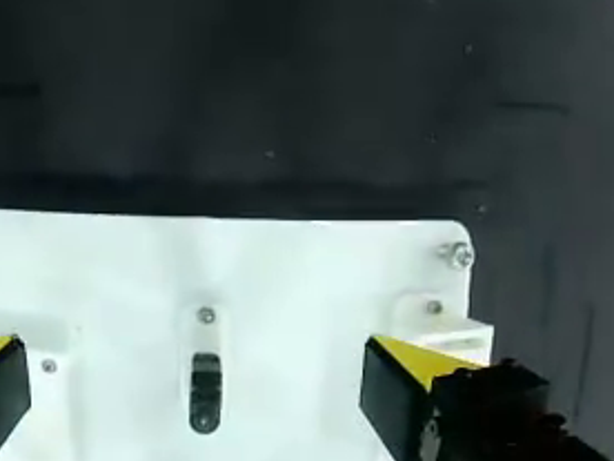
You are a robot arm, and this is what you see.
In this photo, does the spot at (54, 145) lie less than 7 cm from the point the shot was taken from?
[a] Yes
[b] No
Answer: [b]
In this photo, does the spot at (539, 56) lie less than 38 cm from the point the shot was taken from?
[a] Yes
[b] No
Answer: [a]
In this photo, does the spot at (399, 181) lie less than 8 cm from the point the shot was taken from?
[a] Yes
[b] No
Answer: [b]
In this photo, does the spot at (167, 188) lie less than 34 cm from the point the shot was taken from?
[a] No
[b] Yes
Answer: [b]
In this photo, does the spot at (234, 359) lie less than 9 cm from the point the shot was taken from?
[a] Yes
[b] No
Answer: [b]
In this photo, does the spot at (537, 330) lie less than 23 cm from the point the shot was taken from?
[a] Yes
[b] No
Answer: [a]
